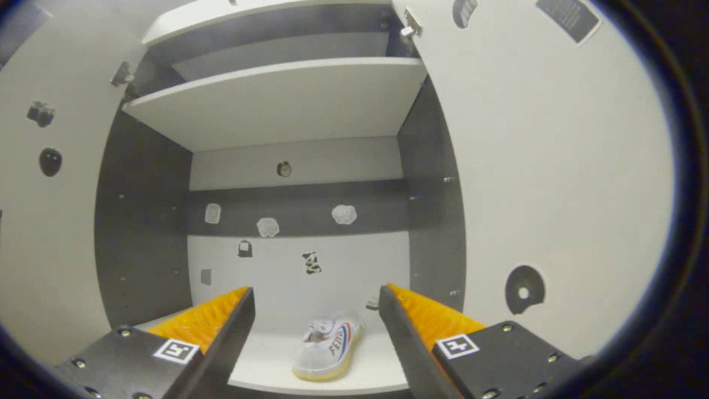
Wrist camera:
The depth of the point at <512, 258> is 14.9 centimeters.
The range from the camera to the point at <298, 176> is 51.6 centimeters.
The point at <262, 255> sits 48.1 centimeters from the camera.
As the crow flies, the point at <128, 255> to the point at <512, 258> is 51.3 centimeters.
